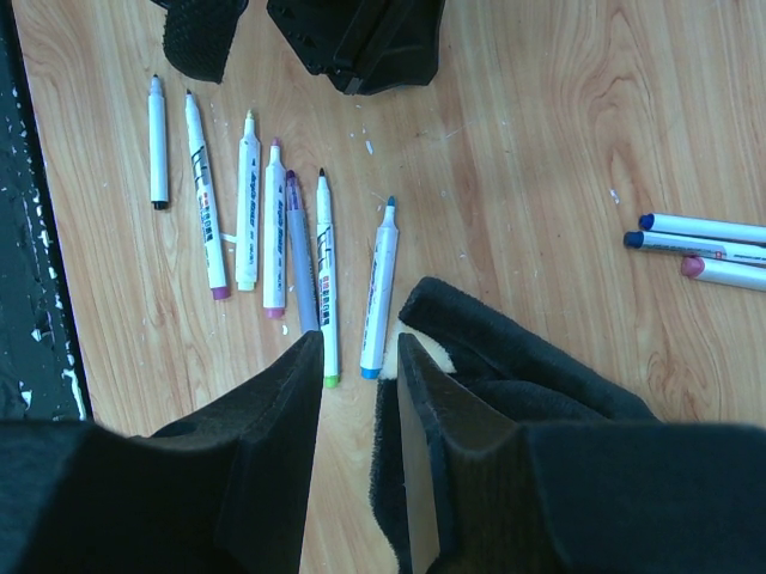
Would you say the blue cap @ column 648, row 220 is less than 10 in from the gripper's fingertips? yep
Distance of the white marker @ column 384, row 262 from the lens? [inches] 11.1 in
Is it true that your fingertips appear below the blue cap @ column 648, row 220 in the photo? yep
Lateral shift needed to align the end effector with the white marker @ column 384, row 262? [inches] 0.4 in right
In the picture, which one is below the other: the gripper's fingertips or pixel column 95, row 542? pixel column 95, row 542
